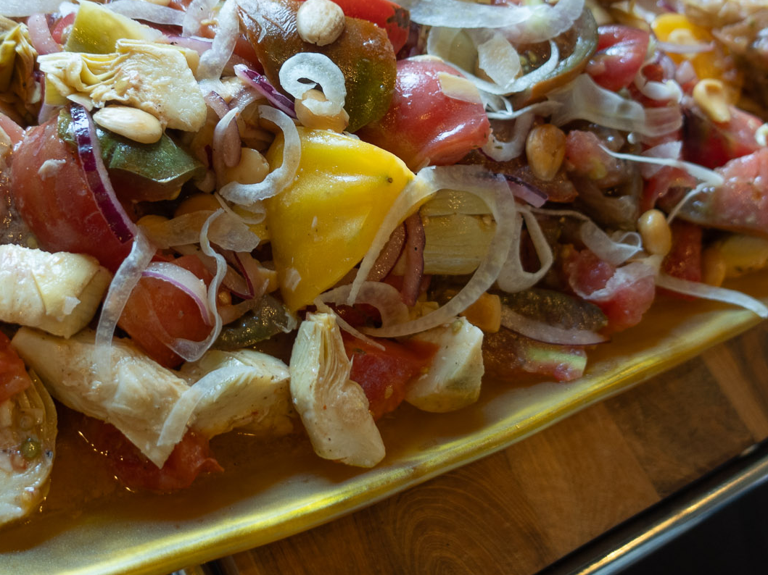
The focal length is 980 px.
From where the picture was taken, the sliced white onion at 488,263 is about 13.5 in away.
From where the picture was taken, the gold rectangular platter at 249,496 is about 11.8 in away.
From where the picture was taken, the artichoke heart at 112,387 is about 11.4 in away.
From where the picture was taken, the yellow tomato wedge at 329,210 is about 12.0 in away.
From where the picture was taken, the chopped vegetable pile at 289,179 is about 12.0 in away.
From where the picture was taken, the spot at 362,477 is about 11.9 in away.
